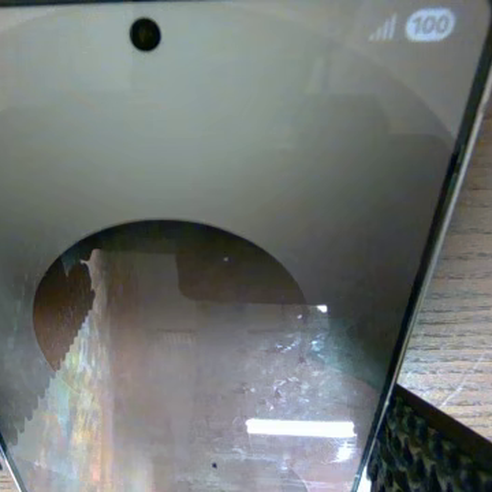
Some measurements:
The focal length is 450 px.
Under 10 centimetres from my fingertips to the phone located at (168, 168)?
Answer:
yes
